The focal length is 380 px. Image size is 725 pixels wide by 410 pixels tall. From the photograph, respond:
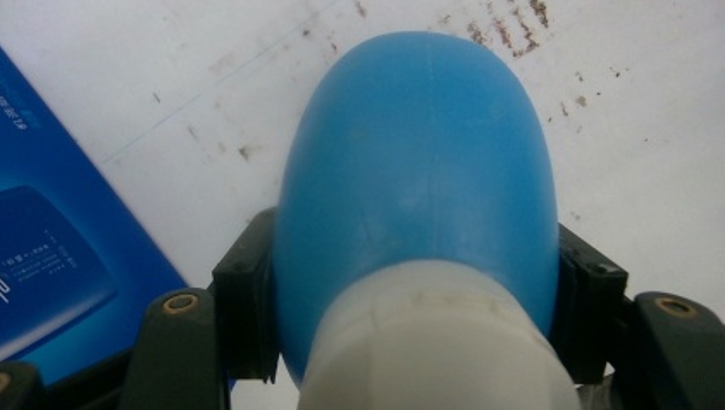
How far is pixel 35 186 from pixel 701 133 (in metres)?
0.359

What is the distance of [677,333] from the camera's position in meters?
0.062

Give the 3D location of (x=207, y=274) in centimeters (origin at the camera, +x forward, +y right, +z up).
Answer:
(24.4, -10.2, -4.6)

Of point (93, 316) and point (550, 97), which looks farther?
point (550, 97)

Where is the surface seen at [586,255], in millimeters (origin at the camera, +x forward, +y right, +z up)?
(82, 49, -11)

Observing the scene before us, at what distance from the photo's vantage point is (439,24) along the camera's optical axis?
0.200 m

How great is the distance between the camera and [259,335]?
2.93 inches

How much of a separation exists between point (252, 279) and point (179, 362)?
0.068ft

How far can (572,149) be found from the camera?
0.712 feet

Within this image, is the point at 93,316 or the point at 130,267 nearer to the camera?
the point at 93,316

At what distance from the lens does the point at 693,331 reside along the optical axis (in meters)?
0.062

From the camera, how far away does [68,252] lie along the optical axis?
0.591 ft

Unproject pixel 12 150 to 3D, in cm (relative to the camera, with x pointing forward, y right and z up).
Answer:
(18.2, -17.1, 2.7)

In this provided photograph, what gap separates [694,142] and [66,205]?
13.74 inches

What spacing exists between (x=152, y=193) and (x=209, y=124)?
0.058m

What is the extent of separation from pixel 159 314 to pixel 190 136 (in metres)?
0.177

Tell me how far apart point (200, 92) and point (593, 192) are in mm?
239

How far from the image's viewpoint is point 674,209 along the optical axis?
0.226 meters

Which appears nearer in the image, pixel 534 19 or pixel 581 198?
pixel 534 19

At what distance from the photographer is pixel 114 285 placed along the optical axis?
19.5 centimetres

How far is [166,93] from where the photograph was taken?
0.213 m

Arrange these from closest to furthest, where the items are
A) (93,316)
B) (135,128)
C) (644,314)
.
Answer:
(644,314)
(93,316)
(135,128)

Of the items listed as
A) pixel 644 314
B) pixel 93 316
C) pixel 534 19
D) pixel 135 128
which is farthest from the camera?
pixel 135 128
